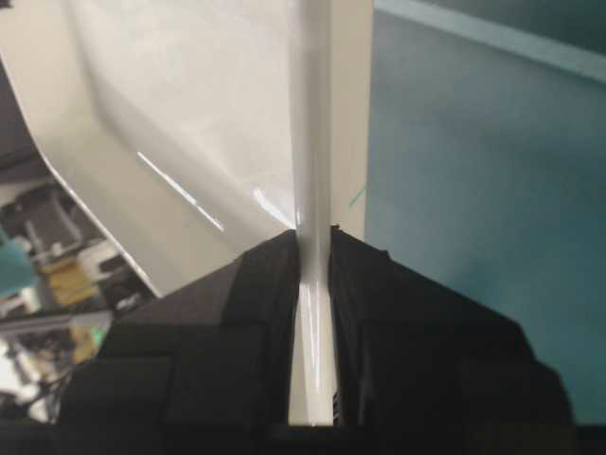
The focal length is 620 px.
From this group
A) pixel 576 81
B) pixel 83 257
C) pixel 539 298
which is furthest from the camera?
pixel 83 257

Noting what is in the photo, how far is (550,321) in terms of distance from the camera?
1.219 feet

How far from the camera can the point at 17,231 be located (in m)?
3.691

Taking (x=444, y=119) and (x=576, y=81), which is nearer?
(x=576, y=81)

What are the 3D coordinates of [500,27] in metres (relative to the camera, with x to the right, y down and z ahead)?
(0.109, -0.115, 0.318)

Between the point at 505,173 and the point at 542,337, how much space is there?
11.2cm

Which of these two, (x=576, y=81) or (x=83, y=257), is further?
(x=83, y=257)

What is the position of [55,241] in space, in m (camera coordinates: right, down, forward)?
(-1.553, -0.008, 3.837)

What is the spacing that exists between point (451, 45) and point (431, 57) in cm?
1.7

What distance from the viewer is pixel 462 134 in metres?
0.365

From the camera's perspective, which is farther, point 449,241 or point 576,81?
point 449,241

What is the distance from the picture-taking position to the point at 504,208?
0.364 metres

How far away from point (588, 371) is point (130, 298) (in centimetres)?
66.3

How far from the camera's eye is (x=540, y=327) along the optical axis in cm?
38.1

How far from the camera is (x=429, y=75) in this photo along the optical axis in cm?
37.0

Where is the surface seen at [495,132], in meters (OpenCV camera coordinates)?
(0.115, -0.064, 0.346)

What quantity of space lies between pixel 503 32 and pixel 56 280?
3463mm

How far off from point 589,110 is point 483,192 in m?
0.087

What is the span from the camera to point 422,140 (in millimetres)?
392

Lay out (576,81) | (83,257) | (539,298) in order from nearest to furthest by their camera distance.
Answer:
(576,81) < (539,298) < (83,257)

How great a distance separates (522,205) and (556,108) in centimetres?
6.4

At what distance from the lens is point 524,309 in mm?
385

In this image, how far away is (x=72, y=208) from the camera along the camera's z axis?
1.838 meters
